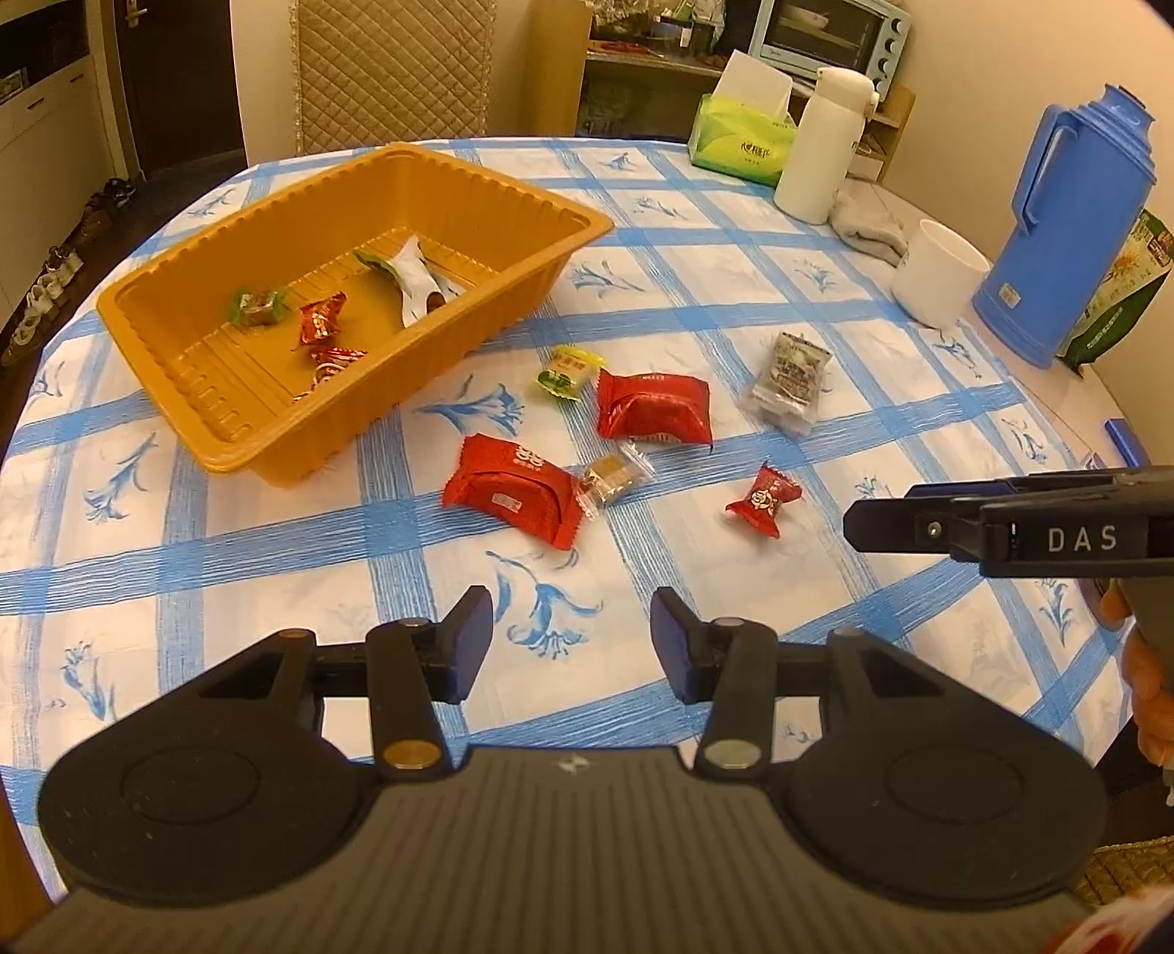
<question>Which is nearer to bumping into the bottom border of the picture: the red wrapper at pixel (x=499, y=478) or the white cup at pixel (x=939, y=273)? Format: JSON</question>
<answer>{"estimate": "the red wrapper"}</answer>
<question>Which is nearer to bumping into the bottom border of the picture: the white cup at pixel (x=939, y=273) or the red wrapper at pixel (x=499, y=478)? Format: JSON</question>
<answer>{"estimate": "the red wrapper"}</answer>
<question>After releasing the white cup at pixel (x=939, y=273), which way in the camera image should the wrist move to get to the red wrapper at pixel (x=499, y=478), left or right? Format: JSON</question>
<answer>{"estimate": "left"}</answer>
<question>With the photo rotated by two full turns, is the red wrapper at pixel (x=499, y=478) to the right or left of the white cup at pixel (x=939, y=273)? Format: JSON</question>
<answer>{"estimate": "left"}</answer>
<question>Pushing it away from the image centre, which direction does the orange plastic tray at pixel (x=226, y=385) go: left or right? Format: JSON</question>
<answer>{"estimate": "left"}</answer>
